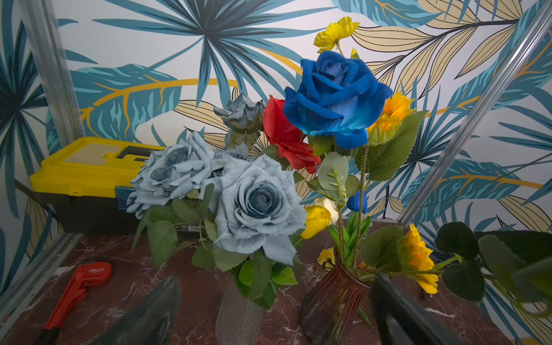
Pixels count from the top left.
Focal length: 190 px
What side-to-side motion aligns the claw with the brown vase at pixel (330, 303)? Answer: 0.101 m right
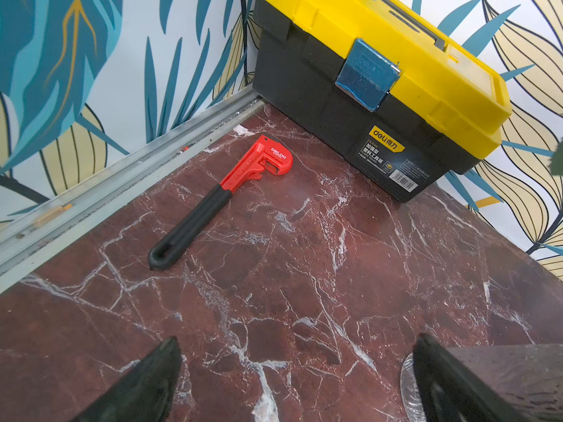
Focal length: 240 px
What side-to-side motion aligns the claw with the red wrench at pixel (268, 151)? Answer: 0.040 m left
